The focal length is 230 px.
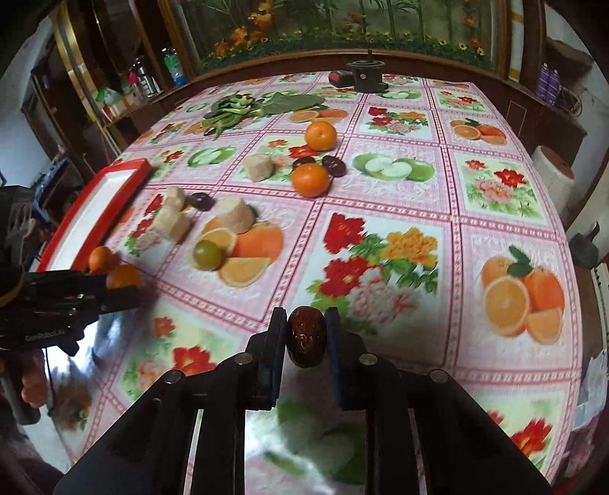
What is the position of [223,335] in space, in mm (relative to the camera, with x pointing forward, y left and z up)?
(150, 56, -57)

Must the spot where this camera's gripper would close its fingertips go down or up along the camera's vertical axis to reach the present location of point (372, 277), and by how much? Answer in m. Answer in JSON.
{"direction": "up", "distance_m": 0.020}

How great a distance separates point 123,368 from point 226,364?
15.9 cm

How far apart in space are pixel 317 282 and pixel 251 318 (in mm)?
53

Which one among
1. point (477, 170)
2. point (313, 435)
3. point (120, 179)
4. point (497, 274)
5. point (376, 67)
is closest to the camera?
point (313, 435)

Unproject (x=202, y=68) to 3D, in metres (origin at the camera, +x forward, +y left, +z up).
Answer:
(1.019, 0.626, 1.161)

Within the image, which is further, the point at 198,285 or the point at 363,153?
the point at 363,153

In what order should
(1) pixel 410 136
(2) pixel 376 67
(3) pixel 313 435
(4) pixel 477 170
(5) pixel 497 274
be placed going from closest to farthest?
(3) pixel 313 435
(5) pixel 497 274
(4) pixel 477 170
(1) pixel 410 136
(2) pixel 376 67

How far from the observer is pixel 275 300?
0.159 m

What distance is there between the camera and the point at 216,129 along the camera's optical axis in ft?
1.087

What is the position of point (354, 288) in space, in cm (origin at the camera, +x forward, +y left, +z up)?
(15.4, -3.5, -2.3)

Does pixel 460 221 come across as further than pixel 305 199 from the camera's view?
No

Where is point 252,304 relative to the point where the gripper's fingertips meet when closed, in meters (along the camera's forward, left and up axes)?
(0.031, 0.037, 0.001)

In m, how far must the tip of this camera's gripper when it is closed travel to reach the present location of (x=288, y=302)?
0.030

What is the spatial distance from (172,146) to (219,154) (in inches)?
6.54

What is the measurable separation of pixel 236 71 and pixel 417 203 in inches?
53.54

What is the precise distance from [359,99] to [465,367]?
406 millimetres

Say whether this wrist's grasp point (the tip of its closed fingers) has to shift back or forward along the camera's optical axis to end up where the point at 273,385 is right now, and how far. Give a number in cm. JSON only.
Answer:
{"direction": "back", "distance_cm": 6.0}

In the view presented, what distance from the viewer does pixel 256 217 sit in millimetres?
206

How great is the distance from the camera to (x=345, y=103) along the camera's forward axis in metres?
0.326

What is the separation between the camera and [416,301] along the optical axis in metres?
0.138

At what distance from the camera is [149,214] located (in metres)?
0.248

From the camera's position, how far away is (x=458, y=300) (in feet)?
0.423

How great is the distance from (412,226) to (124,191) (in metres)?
0.366

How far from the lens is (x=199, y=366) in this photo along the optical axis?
0.458ft

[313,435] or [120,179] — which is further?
[120,179]

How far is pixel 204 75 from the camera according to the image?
1.034 m
